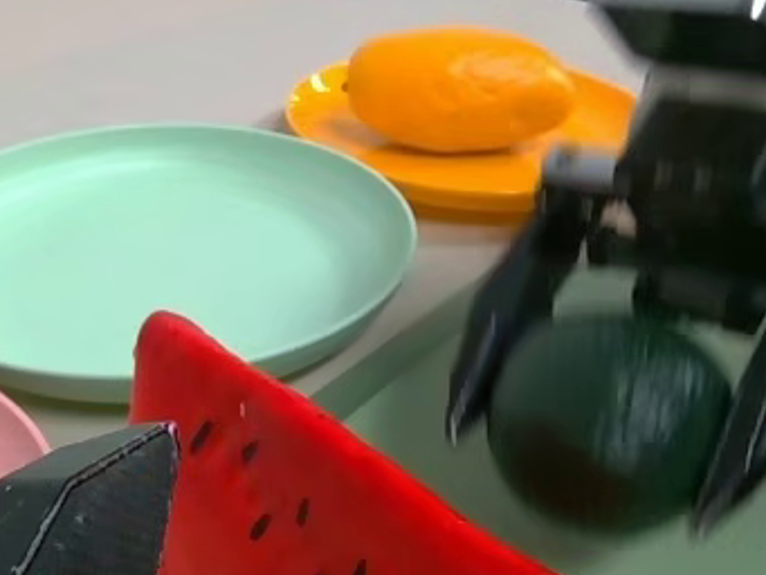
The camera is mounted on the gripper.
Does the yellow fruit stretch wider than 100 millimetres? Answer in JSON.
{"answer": false}
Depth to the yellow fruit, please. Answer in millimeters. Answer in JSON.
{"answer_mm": 415}
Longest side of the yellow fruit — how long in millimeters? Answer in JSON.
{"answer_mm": 112}
